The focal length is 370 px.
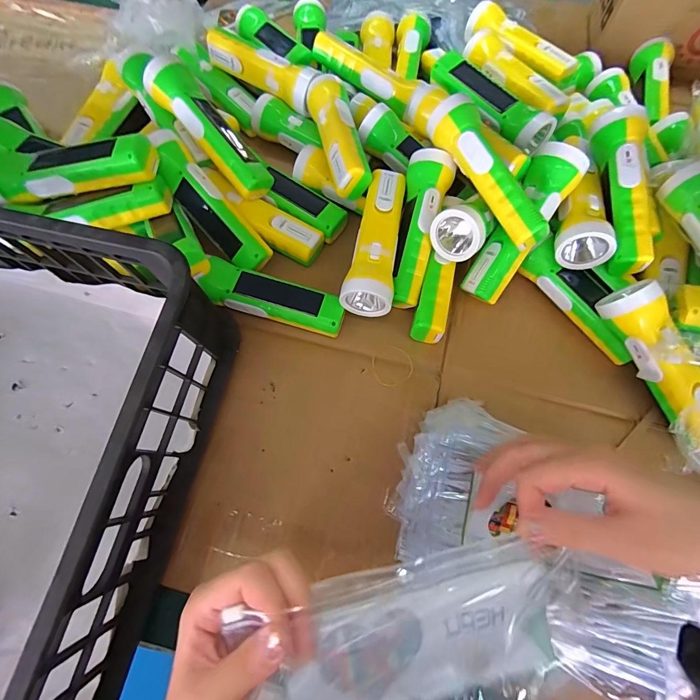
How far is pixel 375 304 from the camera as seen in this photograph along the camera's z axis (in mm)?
383

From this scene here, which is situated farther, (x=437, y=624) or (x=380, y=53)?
(x=380, y=53)

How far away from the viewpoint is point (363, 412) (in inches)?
15.17

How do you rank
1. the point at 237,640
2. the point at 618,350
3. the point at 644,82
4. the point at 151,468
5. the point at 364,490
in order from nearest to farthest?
the point at 237,640 < the point at 151,468 < the point at 364,490 < the point at 618,350 < the point at 644,82

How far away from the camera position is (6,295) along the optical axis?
0.412m

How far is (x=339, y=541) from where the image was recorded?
34.5cm

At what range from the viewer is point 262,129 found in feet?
1.651

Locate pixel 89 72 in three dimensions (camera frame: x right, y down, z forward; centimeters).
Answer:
(-40.3, -42.9, 57.9)

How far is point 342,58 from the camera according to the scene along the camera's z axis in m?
0.484

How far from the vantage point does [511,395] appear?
0.394 m

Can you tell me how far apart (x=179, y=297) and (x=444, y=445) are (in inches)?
10.25

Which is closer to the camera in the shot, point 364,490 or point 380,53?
point 364,490

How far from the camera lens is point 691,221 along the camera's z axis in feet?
1.206

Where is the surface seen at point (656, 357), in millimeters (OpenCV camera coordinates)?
(283, 7, 346)

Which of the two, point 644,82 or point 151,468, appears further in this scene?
point 644,82

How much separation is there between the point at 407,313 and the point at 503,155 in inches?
7.36

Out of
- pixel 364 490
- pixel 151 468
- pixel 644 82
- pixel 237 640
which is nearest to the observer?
pixel 237 640

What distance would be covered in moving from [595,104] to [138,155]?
569 millimetres

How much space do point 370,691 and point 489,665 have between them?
0.251 feet

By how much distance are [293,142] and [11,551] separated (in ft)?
1.769

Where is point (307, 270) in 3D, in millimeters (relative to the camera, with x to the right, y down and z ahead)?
(-52, -97, 456)

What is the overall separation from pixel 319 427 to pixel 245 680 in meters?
0.212

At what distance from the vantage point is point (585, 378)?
1.319 ft
